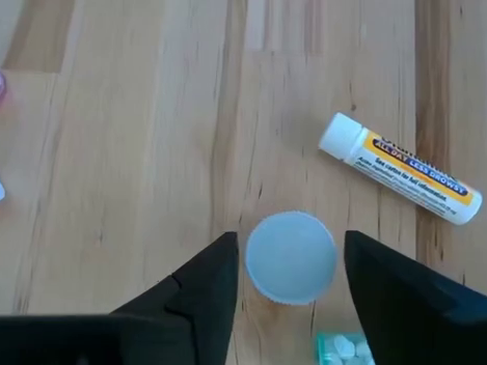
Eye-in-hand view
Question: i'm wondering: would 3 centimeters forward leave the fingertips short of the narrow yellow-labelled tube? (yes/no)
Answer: yes

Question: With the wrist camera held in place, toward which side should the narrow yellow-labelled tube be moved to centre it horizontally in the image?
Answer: left

